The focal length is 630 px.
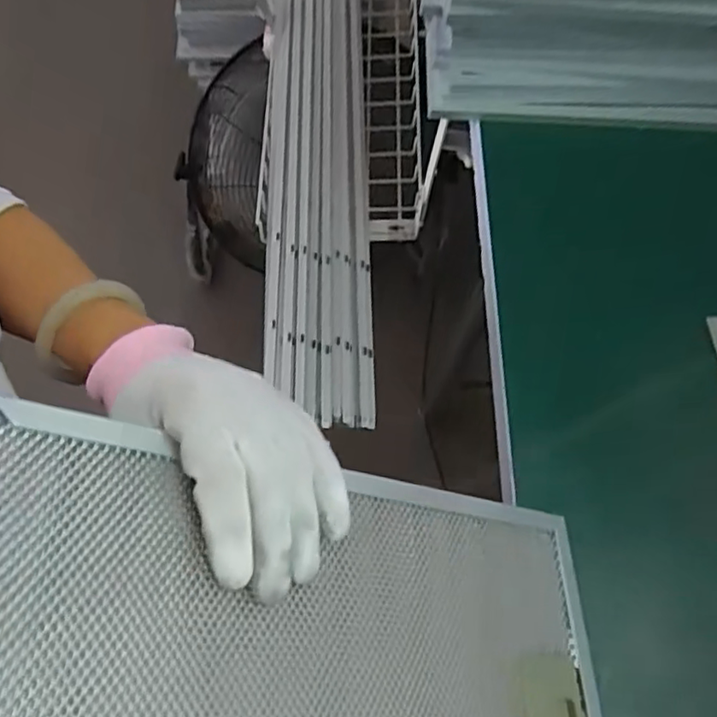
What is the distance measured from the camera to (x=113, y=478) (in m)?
0.237

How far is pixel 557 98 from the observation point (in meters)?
0.591

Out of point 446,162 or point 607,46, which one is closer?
point 607,46

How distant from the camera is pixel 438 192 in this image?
1.262m

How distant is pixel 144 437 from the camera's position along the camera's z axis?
0.801 feet

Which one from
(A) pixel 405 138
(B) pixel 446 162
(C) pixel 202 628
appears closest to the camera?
(C) pixel 202 628

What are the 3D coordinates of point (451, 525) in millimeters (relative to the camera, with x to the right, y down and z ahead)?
(47, 93, 339)

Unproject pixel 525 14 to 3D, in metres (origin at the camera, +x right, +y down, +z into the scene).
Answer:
(0.115, -0.248, 0.527)

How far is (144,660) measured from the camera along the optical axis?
24.3cm

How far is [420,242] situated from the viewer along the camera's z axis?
1342 mm

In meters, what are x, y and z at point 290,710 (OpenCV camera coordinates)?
(-0.033, 0.164, 0.268)

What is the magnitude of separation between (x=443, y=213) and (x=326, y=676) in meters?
1.102

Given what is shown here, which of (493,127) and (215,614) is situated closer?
(215,614)

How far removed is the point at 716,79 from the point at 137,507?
56.6 centimetres

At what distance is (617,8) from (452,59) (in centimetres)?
11.8

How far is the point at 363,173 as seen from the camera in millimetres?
838

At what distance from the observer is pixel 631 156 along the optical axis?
55.7 cm

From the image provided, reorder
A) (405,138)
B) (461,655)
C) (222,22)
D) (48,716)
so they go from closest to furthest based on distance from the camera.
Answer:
1. (48,716)
2. (461,655)
3. (405,138)
4. (222,22)

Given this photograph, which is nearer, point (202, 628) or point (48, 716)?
point (48, 716)

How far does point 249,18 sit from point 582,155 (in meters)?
0.683

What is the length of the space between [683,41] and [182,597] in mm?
548

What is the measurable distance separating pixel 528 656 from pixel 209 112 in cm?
107.3

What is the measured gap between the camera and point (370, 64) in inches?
36.49
